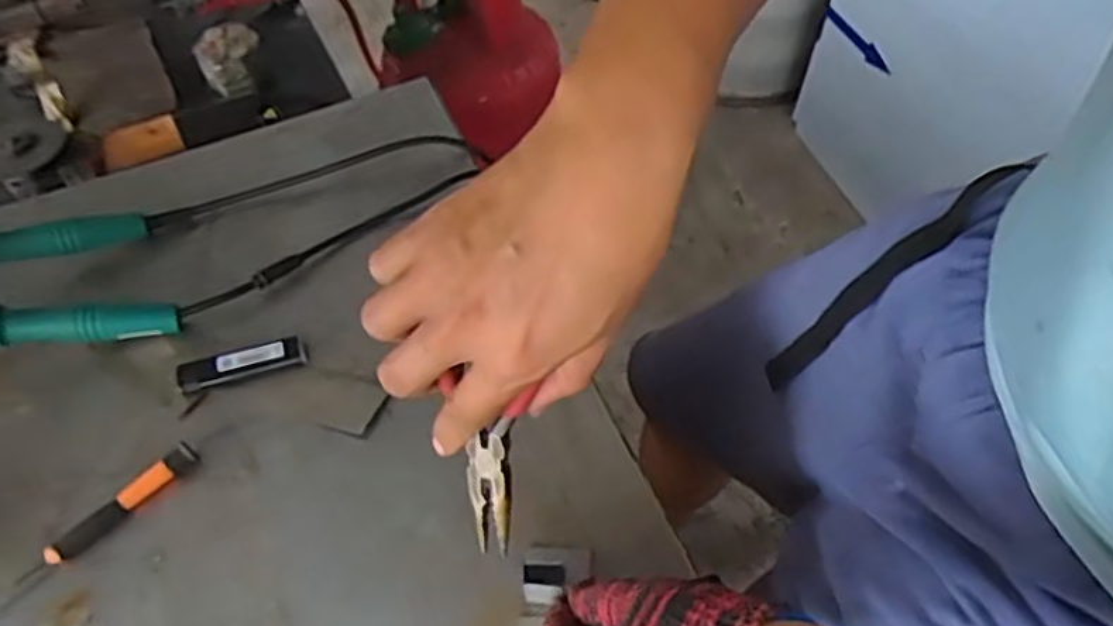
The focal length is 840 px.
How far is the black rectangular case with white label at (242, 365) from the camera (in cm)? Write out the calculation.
Opposite edges: (176, 381), (305, 346)
Actual size: about 8.8 cm
Size in the image = sqrt((305 - 176)^2 + (381 - 346)^2) = 134 px
Distance from the camera = focal length * actual size / size in the image = 840 * 8.8 / 134 = 55.2 cm
